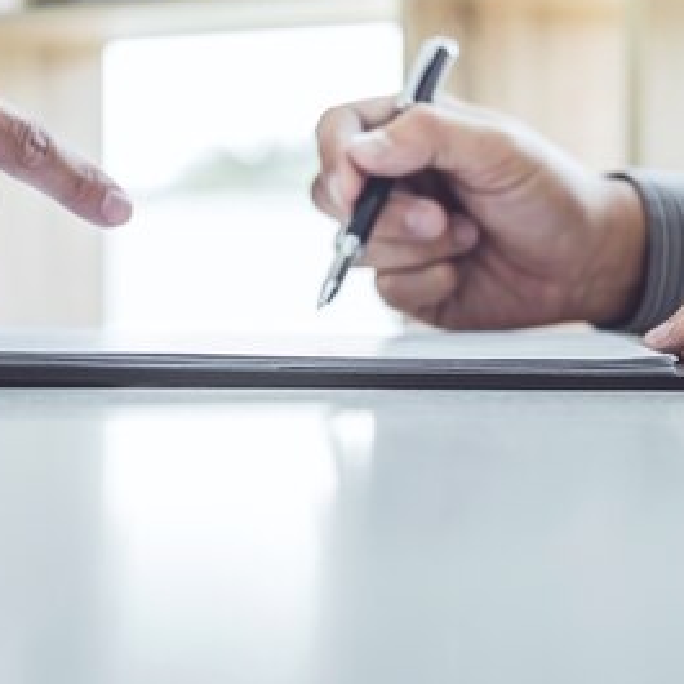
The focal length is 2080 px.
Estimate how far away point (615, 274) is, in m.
0.90
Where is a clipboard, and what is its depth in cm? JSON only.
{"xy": [238, 357], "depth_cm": 58.4}
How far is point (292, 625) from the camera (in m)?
0.39
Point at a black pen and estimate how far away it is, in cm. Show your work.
Pixel: (383, 187)
Opposite edges: (321, 308), (445, 37)
Apparent size = sqrt((445 - 321)^2 + (308 - 37)^2) = 298 px
True size ≈ 13.1 cm
Depth = focal length * true size / apparent size = 2080 * 13.1 / 298 = 91.4 cm
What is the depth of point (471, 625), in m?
0.39
